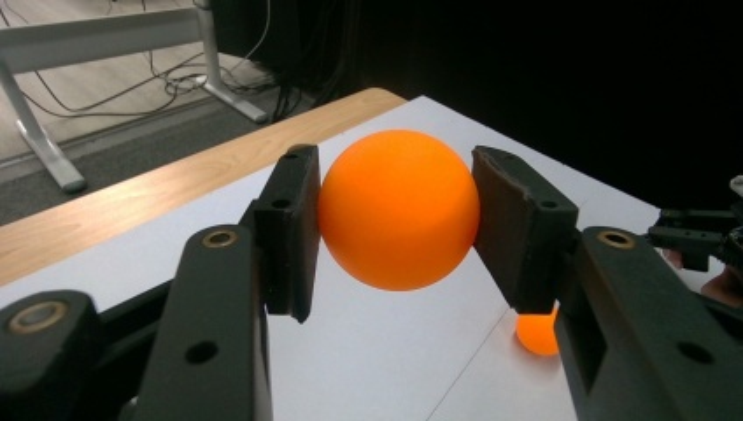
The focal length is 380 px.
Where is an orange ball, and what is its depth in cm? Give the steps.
Position in the image: (398, 206)
Edges: (319, 210), (479, 210)
Size in the image = 479 − 319 = 160 px
Real size ≈ 4.4 cm
Distance = focal length × real size ÷ size in the image = 380 × 4.4 ÷ 160 = 10.5 cm
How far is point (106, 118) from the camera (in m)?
1.725
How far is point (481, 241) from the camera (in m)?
0.108
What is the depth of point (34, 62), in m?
1.364
